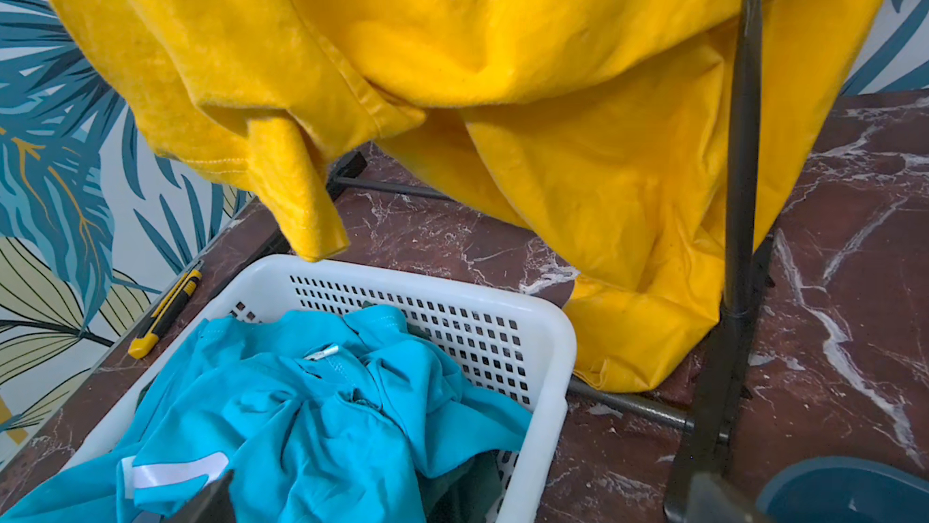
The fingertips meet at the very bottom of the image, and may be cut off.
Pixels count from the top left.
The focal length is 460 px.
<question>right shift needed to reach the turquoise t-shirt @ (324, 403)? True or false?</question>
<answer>false</answer>
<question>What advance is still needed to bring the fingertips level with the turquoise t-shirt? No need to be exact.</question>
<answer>17 cm</answer>
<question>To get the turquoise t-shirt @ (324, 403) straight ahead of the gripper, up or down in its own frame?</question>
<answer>down</answer>
